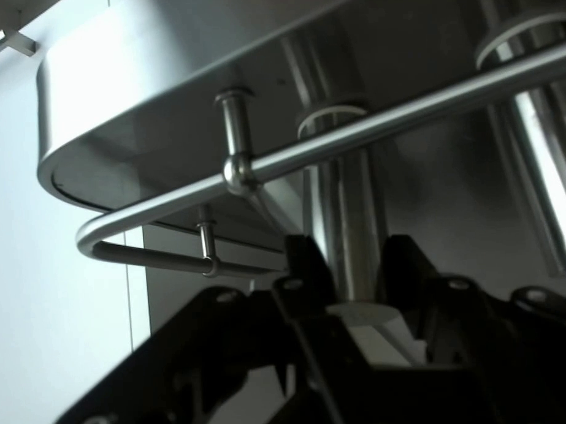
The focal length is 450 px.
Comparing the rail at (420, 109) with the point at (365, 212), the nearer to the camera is the rail at (420, 109).
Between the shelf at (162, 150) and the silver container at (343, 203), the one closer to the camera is the silver container.
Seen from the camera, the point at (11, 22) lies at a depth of 103.9 centimeters.
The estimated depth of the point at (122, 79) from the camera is 16.3 centimeters.
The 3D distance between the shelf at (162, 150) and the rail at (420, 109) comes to 10.8 centimeters.
